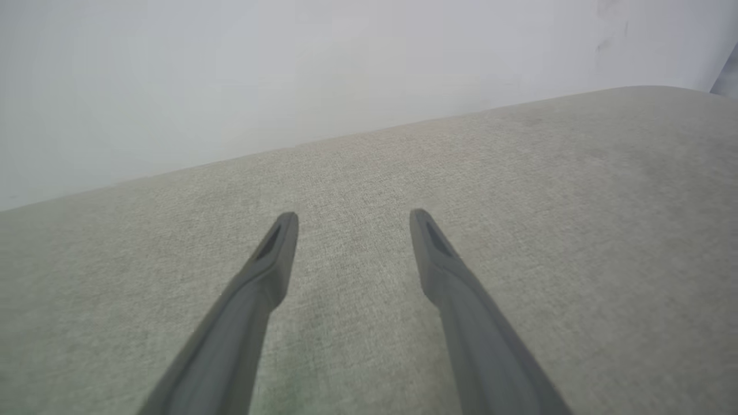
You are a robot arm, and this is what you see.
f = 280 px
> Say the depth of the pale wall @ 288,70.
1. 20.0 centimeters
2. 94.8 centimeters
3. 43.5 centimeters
3
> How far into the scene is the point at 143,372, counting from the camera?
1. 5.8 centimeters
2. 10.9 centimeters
2
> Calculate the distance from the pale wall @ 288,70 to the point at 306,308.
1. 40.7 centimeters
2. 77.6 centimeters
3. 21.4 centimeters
1
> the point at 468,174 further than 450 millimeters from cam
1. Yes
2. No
2
